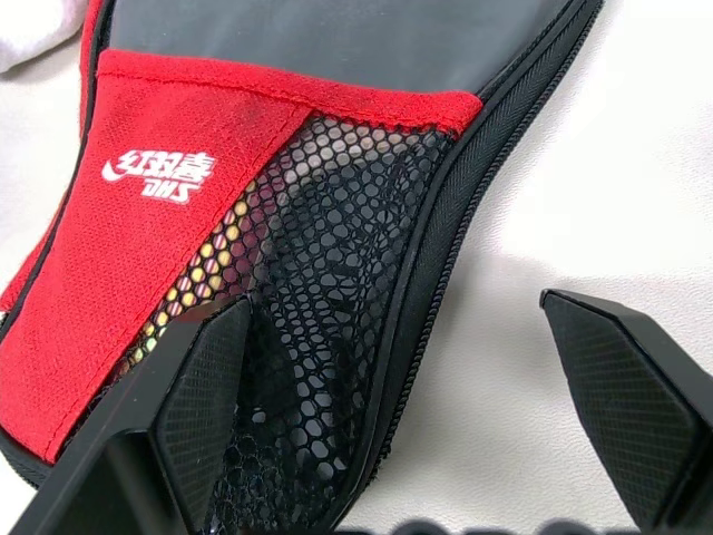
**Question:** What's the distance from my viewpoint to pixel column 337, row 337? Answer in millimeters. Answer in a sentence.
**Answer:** Measured from the camera, pixel column 337, row 337 is 102 mm away.

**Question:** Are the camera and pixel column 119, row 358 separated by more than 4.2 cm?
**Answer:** Yep

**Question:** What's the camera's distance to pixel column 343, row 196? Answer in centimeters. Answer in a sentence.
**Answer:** In camera coordinates, pixel column 343, row 196 has a depth of 11.4 cm.

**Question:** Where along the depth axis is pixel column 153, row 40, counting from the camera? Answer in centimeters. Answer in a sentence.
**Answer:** Measured from the camera, pixel column 153, row 40 is 14.7 cm away.

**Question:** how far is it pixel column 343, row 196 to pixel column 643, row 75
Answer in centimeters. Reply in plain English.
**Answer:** Straight-line distance, pixel column 343, row 196 to pixel column 643, row 75: 9.6 cm.

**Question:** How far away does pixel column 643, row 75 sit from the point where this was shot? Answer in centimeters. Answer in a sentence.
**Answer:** Pixel column 643, row 75 sits 12.7 cm from the camera.

